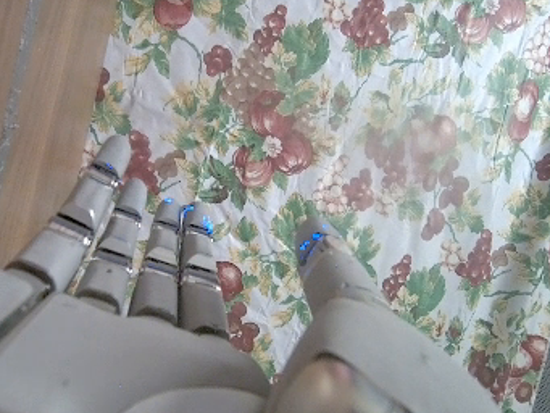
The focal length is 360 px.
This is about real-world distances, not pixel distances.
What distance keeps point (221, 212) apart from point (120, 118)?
0.642ft

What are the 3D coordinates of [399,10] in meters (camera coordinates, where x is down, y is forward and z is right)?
(-0.281, 0.634, 0.184)

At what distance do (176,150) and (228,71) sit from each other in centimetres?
13.4

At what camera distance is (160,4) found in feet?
1.695

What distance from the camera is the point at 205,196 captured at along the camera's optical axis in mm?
538

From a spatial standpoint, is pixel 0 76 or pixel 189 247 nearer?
pixel 189 247

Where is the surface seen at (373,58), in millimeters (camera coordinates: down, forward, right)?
(-212, 622, 145)

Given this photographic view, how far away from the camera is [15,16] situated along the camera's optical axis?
212 mm

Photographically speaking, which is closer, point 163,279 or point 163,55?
point 163,279

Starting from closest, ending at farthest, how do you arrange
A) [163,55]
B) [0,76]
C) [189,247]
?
1. [189,247]
2. [0,76]
3. [163,55]

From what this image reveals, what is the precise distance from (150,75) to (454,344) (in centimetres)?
65.4

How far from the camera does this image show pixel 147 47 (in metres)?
0.510

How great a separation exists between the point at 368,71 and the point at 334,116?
0.085m

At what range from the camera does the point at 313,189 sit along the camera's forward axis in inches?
23.43

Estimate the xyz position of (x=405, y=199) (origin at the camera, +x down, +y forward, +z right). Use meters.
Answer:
(-0.008, 0.648, 0.205)

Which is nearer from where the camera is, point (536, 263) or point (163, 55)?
point (163, 55)

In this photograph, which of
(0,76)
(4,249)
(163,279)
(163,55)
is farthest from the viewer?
(163,55)

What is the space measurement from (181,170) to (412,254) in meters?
0.405

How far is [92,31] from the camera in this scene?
404 mm

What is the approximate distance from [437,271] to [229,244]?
364 millimetres

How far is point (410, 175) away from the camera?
64.9 cm

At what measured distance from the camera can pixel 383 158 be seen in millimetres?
632

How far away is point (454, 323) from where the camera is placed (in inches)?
27.08
